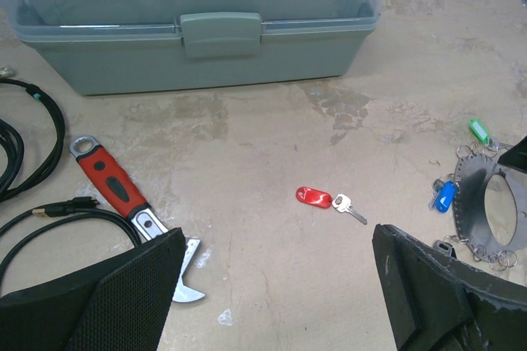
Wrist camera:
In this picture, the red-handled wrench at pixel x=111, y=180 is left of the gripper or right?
left
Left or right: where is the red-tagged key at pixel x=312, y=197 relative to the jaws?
right
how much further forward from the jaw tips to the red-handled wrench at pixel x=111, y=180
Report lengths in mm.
165
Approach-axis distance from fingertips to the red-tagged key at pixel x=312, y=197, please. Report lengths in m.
0.179
